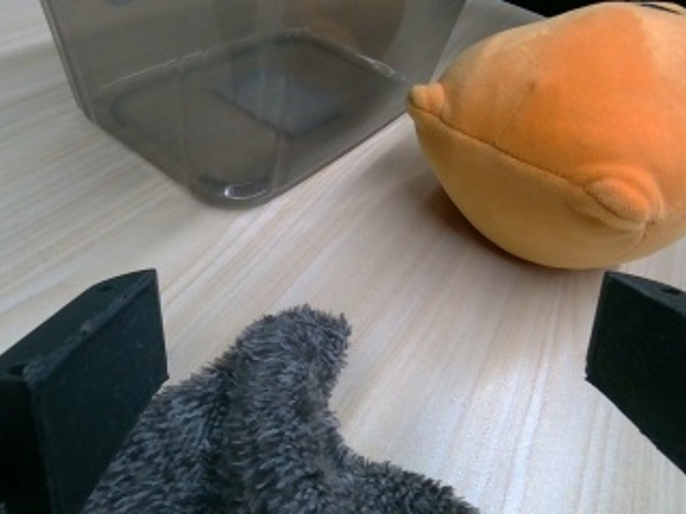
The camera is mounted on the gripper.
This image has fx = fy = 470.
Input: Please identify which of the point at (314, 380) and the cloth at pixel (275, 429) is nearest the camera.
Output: Closer: the cloth at pixel (275, 429)
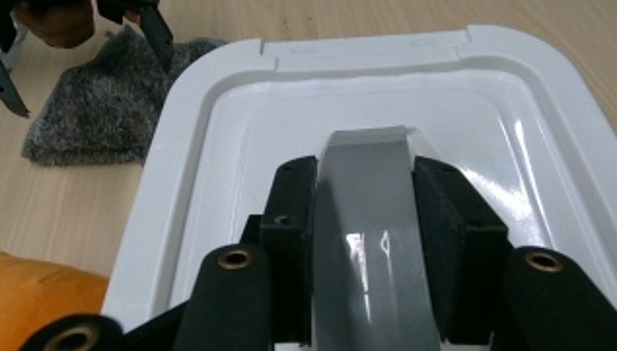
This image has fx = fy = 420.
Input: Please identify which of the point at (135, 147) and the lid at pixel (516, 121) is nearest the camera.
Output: Closer: the lid at pixel (516, 121)
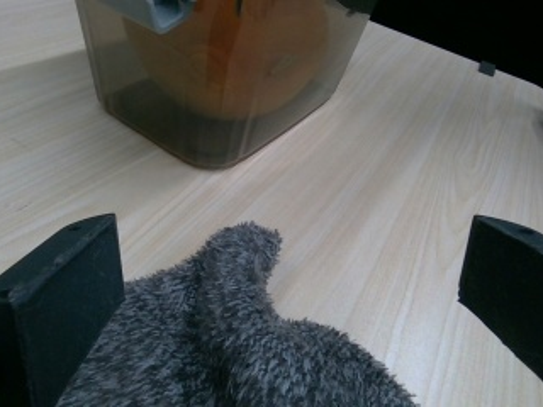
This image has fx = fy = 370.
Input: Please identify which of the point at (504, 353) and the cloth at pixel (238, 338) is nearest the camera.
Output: Closer: the cloth at pixel (238, 338)
